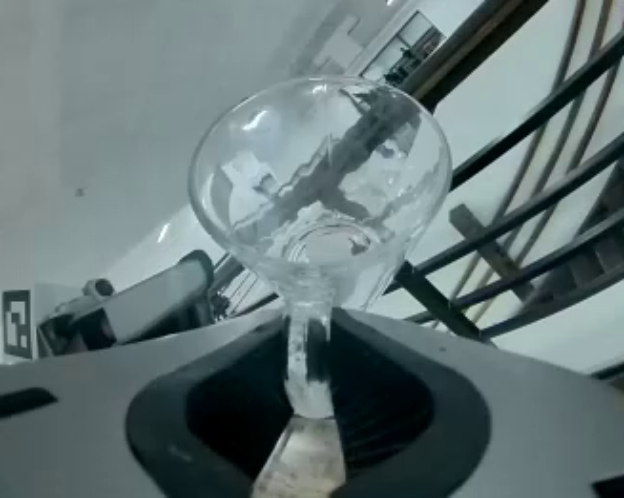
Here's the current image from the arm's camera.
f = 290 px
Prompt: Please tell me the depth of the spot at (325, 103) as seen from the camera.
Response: 11.2 cm

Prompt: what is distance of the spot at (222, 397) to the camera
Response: 7.7 cm

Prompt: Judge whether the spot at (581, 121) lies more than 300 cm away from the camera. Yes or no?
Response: no

